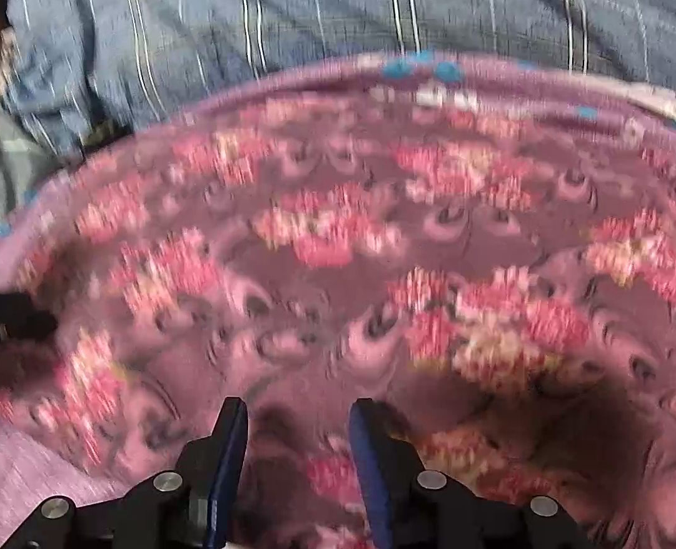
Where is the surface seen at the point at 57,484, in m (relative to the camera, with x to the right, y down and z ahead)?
(-0.126, 0.095, 0.121)

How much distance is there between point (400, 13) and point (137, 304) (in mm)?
308

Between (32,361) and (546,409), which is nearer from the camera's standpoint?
(546,409)

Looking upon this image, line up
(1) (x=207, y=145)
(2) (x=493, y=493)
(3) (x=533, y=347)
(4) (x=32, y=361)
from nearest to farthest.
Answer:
(2) (x=493, y=493)
(3) (x=533, y=347)
(4) (x=32, y=361)
(1) (x=207, y=145)

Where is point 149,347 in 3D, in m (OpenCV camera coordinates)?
(-0.086, 0.033, 0.158)

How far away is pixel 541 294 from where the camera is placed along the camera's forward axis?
0.429 feet

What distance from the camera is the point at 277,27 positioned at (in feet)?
1.005

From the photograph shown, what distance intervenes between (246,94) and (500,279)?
293 millimetres

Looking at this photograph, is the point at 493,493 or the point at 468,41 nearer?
the point at 493,493

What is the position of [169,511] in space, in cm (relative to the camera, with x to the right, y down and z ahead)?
(-3.2, 4.7, 6.0)

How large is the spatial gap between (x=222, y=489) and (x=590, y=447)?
0.368 ft

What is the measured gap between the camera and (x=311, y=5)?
290 mm

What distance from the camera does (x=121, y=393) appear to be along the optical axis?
0.143 meters

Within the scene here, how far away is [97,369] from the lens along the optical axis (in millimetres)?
155

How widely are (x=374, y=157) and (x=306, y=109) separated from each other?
9.9 cm

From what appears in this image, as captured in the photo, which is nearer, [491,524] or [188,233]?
[491,524]

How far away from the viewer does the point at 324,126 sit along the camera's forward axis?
257mm

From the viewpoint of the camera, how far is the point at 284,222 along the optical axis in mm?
196

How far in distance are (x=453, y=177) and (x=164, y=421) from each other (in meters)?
0.179

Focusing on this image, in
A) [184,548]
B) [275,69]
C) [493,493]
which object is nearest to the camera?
[184,548]

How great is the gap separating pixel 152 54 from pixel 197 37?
0.064 metres

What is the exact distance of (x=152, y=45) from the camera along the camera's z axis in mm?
338

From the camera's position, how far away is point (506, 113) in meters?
0.249
